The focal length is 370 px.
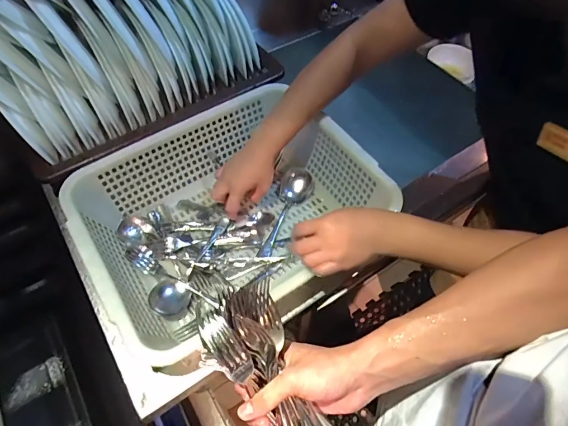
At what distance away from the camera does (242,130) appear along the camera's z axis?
0.708 m

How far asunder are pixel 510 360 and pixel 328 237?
0.218 m

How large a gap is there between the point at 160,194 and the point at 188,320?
235 millimetres

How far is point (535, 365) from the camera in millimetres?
303

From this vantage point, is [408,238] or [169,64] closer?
[408,238]

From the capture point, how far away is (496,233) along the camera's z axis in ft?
1.435

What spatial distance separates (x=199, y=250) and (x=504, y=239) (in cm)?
44.6

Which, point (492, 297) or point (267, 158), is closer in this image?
point (492, 297)

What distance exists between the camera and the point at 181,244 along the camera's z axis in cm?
62.7

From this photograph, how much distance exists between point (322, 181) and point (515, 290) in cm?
41.6

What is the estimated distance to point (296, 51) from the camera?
1.003 meters

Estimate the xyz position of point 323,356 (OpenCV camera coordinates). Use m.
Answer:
(0.038, 0.138, 0.356)

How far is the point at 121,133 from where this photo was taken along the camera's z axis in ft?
2.121

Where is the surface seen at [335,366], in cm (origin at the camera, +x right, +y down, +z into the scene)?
(4.9, 14.4, 35.0)

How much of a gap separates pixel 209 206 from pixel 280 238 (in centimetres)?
14.8

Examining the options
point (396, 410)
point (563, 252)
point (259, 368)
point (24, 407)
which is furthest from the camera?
point (24, 407)

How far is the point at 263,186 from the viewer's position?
0.648 metres

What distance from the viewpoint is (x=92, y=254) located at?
0.499m

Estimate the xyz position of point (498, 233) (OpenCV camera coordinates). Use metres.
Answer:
(0.252, 0.025, 0.437)

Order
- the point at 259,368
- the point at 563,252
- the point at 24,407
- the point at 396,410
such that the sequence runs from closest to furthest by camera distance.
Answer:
the point at 563,252 → the point at 259,368 → the point at 396,410 → the point at 24,407

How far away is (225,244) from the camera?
64.0cm

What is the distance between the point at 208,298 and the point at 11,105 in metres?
0.416

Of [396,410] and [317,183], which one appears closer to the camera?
[396,410]
